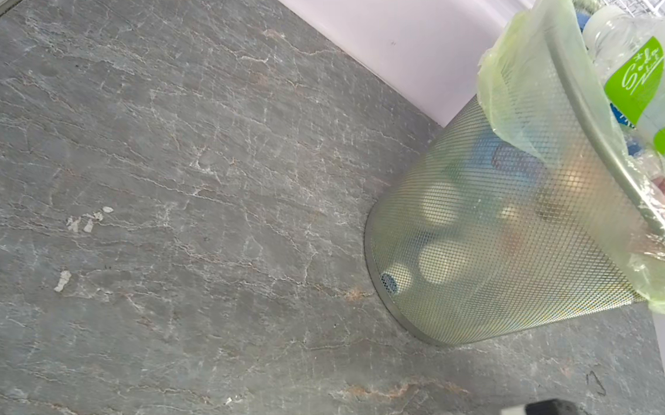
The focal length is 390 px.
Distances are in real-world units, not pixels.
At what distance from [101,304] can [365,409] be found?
0.261m

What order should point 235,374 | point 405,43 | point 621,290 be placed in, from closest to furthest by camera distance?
point 621,290
point 235,374
point 405,43

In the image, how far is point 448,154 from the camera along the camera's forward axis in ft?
1.265

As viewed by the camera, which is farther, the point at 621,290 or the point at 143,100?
the point at 143,100

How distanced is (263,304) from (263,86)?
273 millimetres

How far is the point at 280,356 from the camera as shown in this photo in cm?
37.5

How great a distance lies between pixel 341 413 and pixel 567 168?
28.4 cm

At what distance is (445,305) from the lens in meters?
0.402

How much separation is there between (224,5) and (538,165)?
1.507 ft

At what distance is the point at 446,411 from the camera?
0.435m

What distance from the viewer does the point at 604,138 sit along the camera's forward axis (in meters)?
0.239

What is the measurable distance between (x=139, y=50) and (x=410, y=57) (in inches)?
15.46

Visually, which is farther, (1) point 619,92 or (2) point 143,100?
(2) point 143,100

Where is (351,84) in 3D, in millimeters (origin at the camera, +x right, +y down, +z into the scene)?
(31, -171, 625)

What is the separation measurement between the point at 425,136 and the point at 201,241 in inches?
16.26

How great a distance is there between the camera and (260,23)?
58.5 centimetres

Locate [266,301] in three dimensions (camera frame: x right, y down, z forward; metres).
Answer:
(-0.065, 0.090, 0.395)

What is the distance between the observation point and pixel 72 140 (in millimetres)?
381

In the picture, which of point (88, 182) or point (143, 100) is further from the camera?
point (143, 100)

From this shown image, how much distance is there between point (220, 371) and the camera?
1.125 ft

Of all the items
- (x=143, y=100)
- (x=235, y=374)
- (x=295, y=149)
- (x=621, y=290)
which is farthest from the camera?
(x=295, y=149)

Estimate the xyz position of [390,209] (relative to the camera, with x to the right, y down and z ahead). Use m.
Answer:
(0.068, 0.004, 0.457)

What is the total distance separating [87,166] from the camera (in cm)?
37.6
